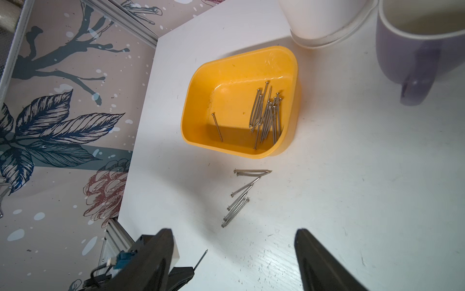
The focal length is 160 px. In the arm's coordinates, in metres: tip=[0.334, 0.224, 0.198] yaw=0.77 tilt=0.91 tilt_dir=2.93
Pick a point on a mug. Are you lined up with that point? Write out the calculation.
Mug: at (407, 44)
Where the gripper would land if lowered vertically: (308, 209)
Gap right in the picture: about 0.112 m
Gap up in the picture: about 0.135 m
Picture right, in the arm's axes = (cos(yaw), sin(yaw)) = (cos(0.77), sin(0.77)) = (0.718, 0.696)
Picture up, in the arm's axes = (-sin(yaw), cos(yaw)) = (-0.696, 0.718)
Move = gap right * picture right + gap up * picture up = 0.112 * (0.718, 0.696) + 0.135 * (-0.696, 0.718) = (-0.014, 0.175) m
New position = tip + move = (0.334, 0.224) + (-0.014, 0.175) = (0.320, 0.399) m
Length of the move = sqrt((-0.014)^2 + 0.175^2) = 0.176 m
Lined up (within 0.02 m)? 0.176 >= 0.02, so no
